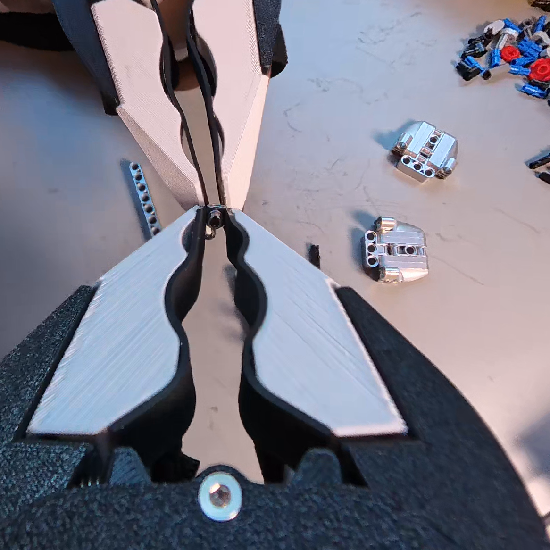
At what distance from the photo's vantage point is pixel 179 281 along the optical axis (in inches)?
3.84

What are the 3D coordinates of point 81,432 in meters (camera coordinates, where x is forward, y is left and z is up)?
(0.061, 0.033, -0.026)

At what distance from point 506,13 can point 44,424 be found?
0.400 m

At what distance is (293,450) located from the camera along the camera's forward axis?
2.87 inches

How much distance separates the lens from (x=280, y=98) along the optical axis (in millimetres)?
271

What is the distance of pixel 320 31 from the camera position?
0.942ft

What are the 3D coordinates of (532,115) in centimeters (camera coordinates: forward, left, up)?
(29.3, -17.7, 11.5)

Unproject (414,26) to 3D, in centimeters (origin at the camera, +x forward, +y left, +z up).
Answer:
(29.8, -10.3, 19.1)

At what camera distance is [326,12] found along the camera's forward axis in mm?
292

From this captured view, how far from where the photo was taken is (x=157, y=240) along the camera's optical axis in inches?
4.34

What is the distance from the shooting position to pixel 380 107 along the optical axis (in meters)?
0.279

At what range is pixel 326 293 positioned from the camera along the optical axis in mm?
98

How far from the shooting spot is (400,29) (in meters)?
0.296
